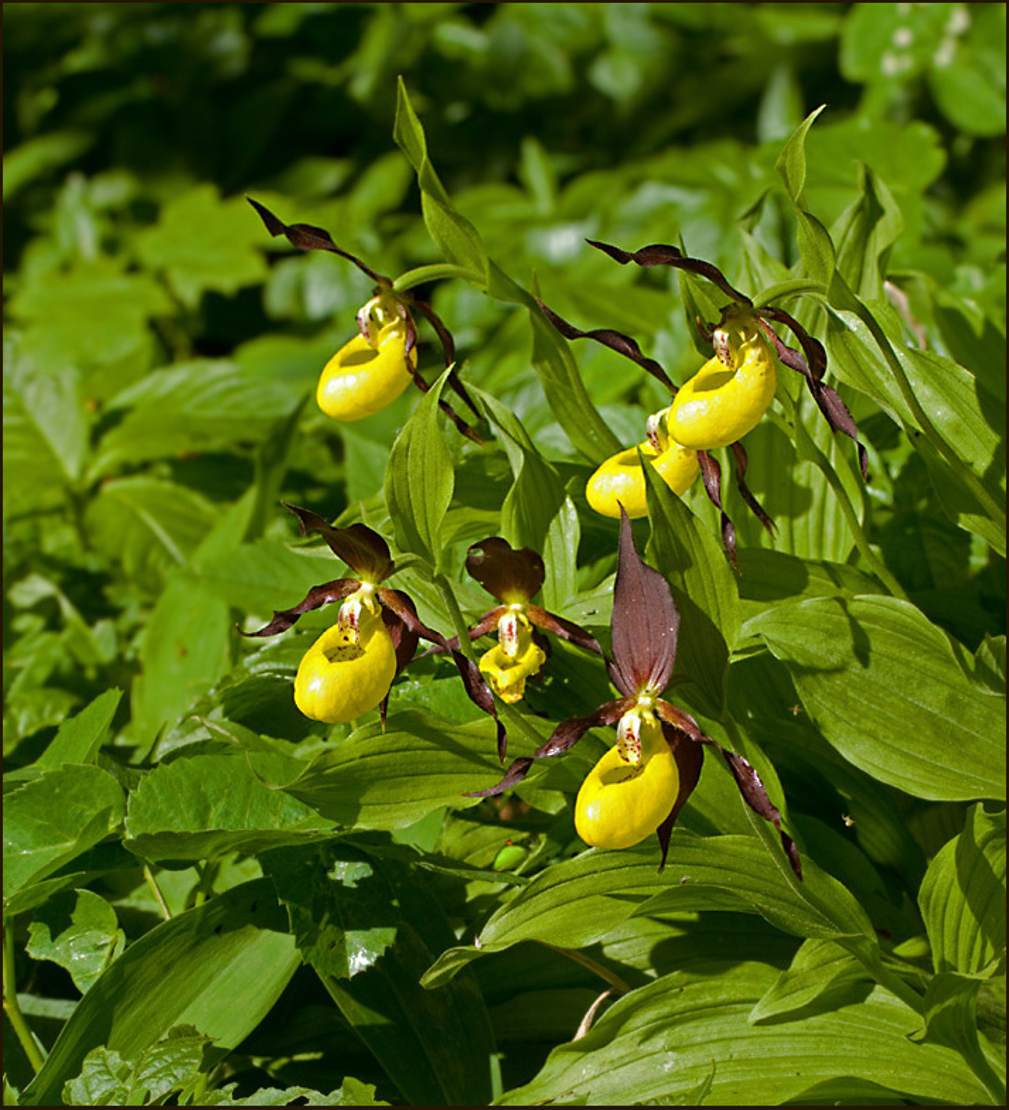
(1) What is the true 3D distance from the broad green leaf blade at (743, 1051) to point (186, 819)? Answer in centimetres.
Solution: Approximately 15.3 centimetres.
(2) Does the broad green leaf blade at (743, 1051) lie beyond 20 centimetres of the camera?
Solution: Yes.
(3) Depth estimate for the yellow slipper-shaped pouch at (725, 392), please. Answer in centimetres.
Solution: About 39.2 centimetres.
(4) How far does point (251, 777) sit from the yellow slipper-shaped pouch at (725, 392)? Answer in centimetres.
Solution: Straight line: 16.3 centimetres.
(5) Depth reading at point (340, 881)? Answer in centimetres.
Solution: It's roughly 43.8 centimetres from the lens.
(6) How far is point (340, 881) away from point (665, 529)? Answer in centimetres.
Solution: Roughly 13.3 centimetres.
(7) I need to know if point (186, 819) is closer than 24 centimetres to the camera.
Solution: No.
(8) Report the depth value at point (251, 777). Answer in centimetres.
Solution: It's roughly 44.2 centimetres from the lens.
